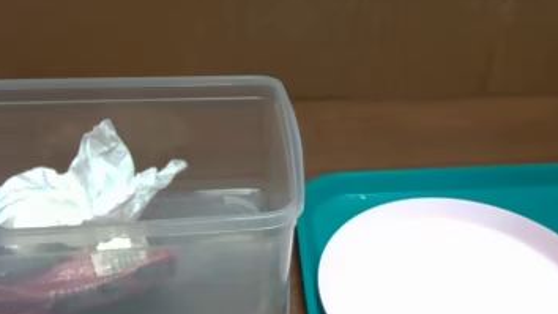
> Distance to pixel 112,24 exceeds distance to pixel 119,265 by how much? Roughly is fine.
approx. 334 millimeters
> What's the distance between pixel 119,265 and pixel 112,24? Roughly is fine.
approx. 402 millimeters
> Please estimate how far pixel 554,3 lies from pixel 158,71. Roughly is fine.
approx. 471 millimeters
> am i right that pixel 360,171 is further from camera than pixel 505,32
no
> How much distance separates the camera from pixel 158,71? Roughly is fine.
approx. 610 millimeters
